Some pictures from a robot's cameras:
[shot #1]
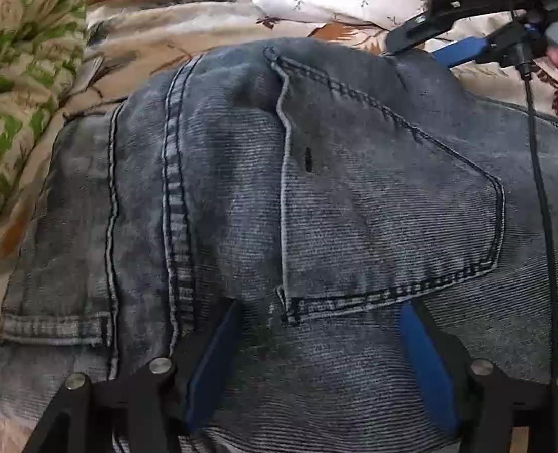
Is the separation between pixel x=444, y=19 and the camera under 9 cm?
No.

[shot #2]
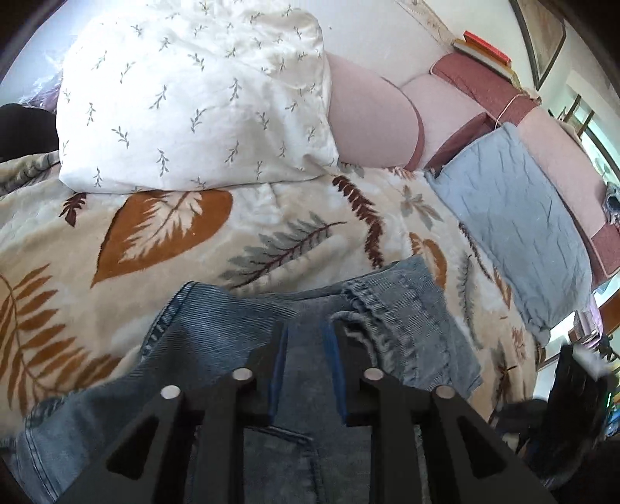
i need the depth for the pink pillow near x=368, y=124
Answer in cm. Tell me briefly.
The camera is 42.6 cm from the pink pillow near x=368, y=124.

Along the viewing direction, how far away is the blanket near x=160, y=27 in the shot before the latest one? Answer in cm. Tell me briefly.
Estimated at 29.9 cm.

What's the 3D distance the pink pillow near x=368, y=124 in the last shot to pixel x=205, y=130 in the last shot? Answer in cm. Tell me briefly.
Estimated: 36.7 cm.

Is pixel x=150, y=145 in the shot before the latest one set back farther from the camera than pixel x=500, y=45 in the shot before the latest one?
No.

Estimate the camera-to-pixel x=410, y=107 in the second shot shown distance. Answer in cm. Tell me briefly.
The depth is 50.8 cm.

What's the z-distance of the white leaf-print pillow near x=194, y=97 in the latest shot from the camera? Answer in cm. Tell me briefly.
I'd estimate 16.8 cm.

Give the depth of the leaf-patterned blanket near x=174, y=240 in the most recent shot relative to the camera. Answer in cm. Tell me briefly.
The leaf-patterned blanket near x=174, y=240 in the most recent shot sits about 19.6 cm away.

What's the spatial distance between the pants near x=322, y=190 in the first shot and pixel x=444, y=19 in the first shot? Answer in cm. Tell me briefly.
Roughly 14.6 cm.

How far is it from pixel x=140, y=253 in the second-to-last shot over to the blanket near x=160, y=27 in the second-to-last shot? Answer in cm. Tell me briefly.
I'd say 32.0 cm.

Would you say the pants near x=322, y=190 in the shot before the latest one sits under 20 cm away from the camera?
Yes.

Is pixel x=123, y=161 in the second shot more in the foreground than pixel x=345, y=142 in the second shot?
Yes.

